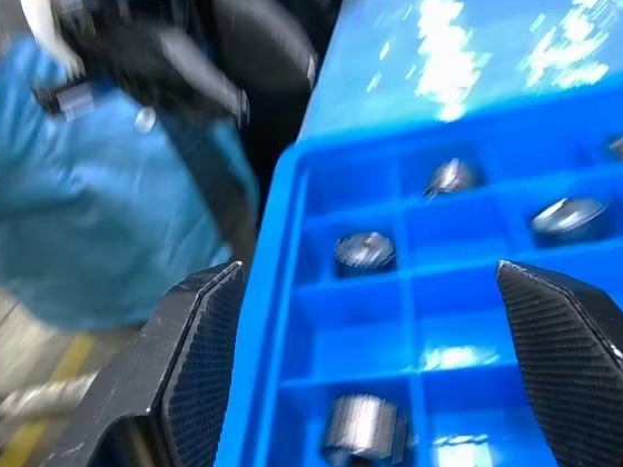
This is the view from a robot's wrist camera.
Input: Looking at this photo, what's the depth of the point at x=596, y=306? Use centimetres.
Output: 7.2 cm
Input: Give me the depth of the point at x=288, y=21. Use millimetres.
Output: 149 mm
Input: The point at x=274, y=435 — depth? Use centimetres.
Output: 15.5 cm
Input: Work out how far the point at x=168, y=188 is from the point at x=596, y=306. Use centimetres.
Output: 49.1 cm
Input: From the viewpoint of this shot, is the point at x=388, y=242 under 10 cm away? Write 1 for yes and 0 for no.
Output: 0
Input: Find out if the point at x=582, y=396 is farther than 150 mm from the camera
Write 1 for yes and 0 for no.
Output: 0
